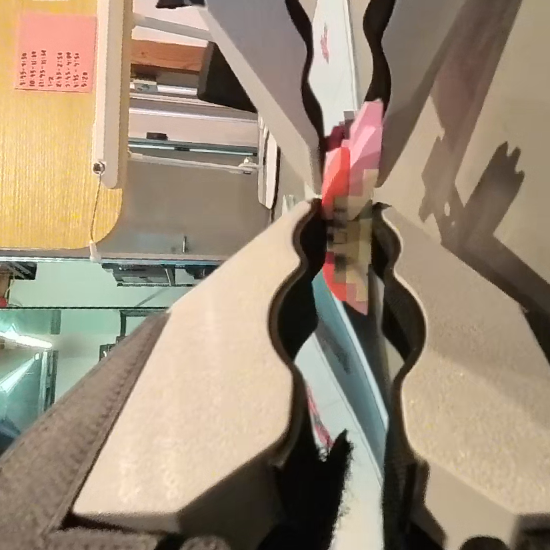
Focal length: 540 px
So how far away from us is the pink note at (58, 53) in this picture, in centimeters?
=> 56.9cm
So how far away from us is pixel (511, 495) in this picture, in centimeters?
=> 6.3cm
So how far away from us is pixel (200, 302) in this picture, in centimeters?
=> 10.1cm
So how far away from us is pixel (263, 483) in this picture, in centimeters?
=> 7.0cm
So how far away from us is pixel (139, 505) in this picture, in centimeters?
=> 6.8cm
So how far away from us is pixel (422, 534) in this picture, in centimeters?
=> 15.7cm
